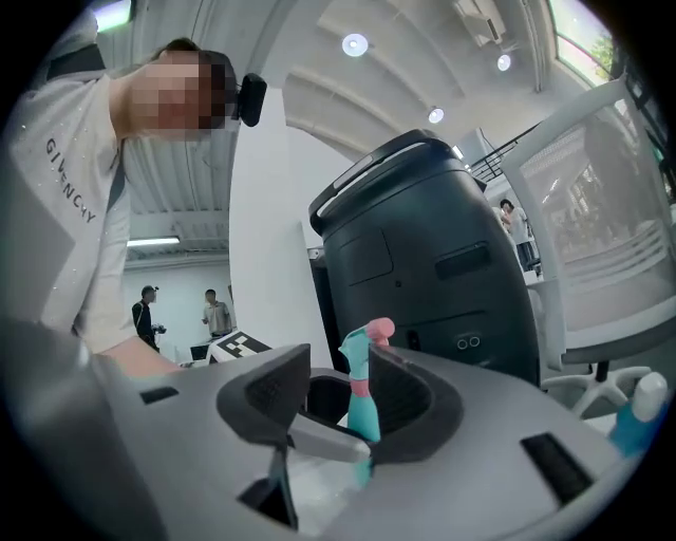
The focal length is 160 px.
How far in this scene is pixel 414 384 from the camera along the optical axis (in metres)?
0.063

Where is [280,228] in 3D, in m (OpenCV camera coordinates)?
(-0.183, -0.129, 0.488)

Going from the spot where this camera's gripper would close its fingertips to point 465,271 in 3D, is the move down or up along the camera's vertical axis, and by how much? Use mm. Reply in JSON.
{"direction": "up", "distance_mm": 48}

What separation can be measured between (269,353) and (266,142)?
82.4 centimetres

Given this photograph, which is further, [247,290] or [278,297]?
[278,297]

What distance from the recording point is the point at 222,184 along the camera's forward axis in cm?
182.9

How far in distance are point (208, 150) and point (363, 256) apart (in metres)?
2.207

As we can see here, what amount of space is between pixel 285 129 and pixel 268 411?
3.386 feet

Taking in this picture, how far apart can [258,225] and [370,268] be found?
1.163ft

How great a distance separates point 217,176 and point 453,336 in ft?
8.873

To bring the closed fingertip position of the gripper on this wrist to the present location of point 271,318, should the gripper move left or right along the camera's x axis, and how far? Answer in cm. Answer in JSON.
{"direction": "left", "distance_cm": 16.7}

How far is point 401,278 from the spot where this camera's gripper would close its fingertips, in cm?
29.1

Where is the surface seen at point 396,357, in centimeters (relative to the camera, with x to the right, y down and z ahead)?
(3.4, 5.1, 8.2)

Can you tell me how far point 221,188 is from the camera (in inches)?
74.22

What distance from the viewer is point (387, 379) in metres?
0.082

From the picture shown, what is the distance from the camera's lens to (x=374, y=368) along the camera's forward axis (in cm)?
9.4

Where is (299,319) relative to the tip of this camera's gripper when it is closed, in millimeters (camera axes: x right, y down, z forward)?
(-101, 93, 331)

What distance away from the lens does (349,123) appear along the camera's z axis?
3.601m

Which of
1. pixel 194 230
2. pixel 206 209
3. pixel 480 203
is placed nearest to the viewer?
pixel 480 203

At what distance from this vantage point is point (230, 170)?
1.675 metres

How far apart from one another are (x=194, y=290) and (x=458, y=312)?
4.208 m

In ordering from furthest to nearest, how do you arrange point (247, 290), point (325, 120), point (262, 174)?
point (325, 120), point (262, 174), point (247, 290)

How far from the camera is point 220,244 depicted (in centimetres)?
309.6

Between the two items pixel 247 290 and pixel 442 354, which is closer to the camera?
pixel 442 354

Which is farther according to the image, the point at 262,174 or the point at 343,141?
the point at 343,141

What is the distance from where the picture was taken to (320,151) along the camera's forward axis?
2359 mm

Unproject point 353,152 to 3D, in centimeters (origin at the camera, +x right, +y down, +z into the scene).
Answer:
(50.8, -369.1, 440.0)
